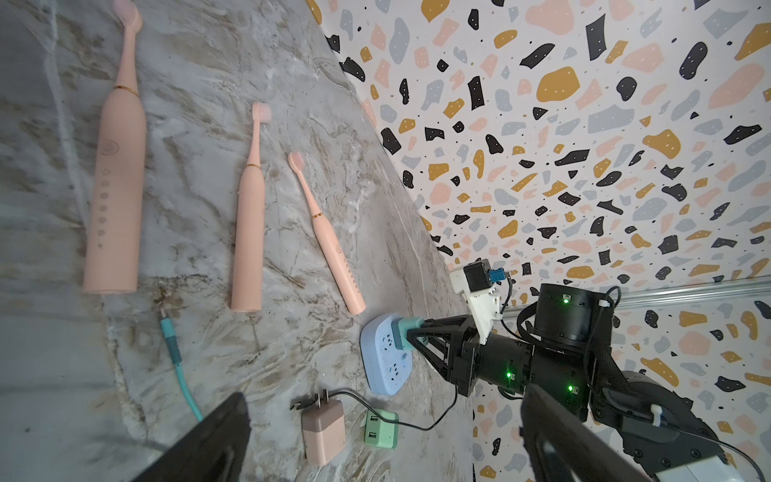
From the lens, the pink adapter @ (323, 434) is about eleven inches away.
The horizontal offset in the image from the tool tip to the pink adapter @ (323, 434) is two inches left.
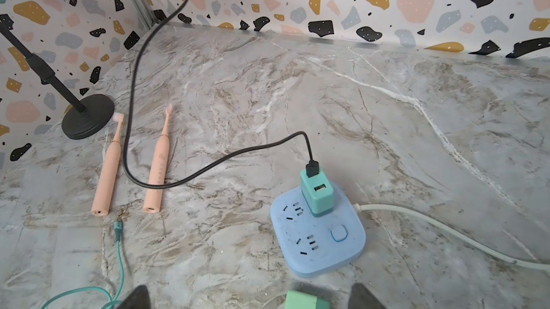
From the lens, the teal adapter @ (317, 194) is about eleven inches away.
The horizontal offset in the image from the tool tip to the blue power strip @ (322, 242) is three inches right.
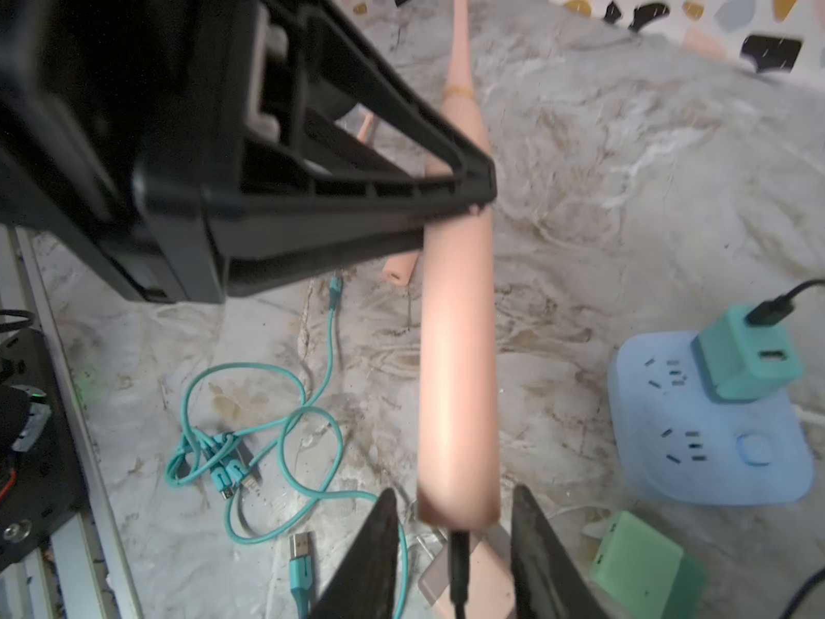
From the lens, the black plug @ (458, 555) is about four inches away.
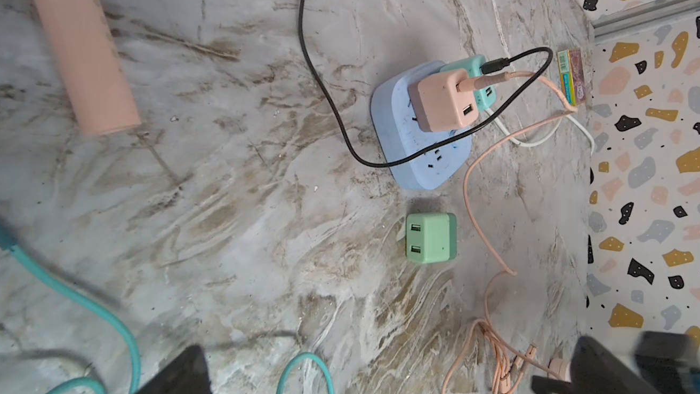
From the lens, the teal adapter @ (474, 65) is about eleven inches away.
